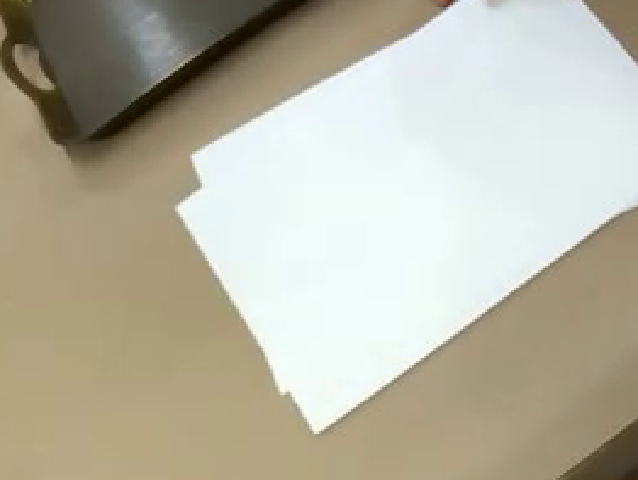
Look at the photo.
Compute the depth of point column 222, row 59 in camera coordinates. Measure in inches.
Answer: 26.7in
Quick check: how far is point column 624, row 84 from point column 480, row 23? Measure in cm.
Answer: 11.7cm
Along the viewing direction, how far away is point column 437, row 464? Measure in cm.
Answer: 45.9cm
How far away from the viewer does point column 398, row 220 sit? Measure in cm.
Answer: 54.5cm
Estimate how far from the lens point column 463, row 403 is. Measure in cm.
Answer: 47.1cm
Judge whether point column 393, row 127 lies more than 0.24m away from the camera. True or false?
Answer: true
